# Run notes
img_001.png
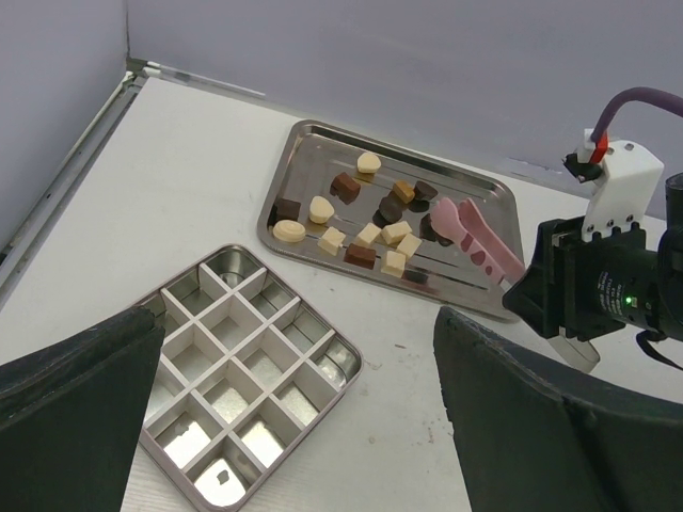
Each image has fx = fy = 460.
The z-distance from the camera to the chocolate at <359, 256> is 55 cm.
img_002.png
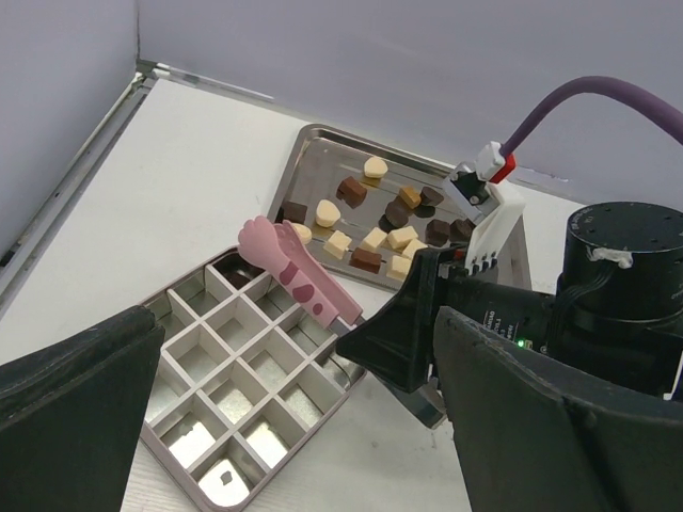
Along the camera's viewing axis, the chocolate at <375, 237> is 58 cm out.
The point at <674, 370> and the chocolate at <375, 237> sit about 36 cm from each other.
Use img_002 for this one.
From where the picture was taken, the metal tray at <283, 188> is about 59 cm away.
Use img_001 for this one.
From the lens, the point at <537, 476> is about 8 cm away.
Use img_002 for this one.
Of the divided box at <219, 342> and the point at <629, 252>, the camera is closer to the point at <629, 252>.
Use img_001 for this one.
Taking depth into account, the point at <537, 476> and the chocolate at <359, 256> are 47 cm apart.
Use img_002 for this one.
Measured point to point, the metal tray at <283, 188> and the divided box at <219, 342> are 26 cm apart.
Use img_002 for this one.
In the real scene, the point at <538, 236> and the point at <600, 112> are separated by 20 cm, point to point.
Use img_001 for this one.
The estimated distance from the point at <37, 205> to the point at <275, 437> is 40 cm.
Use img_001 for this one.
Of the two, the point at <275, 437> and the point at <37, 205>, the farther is the point at <37, 205>.
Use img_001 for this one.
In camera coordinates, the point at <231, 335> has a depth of 44 cm.
